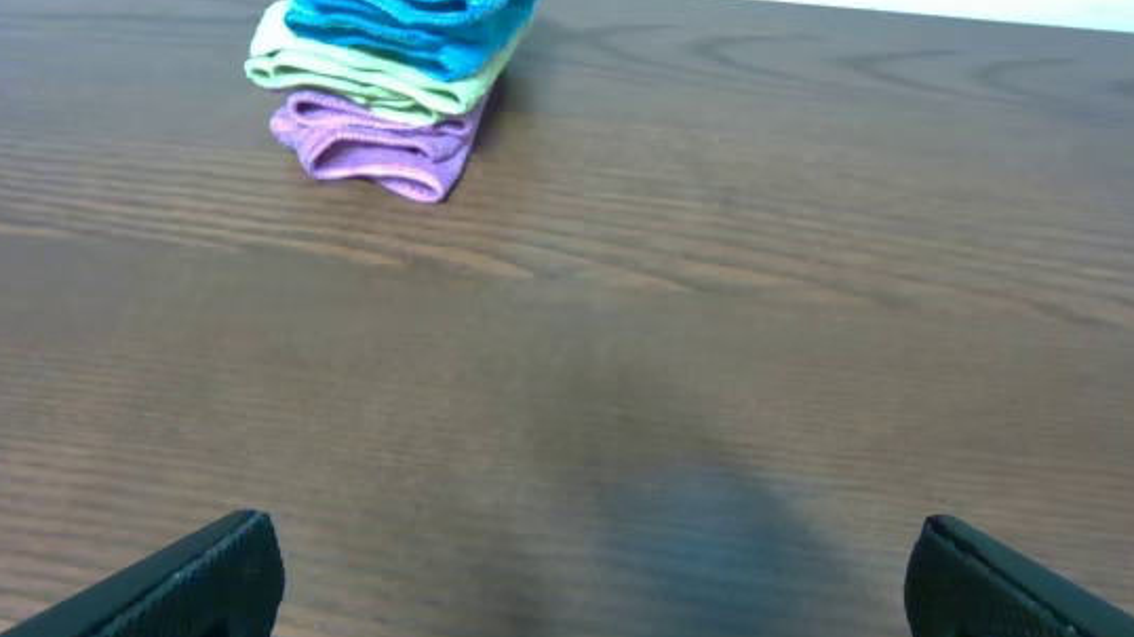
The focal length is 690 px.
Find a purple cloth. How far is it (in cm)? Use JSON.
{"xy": [353, 146], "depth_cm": 35.1}
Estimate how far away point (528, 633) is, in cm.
21.1
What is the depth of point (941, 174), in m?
0.398
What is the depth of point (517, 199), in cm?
35.8
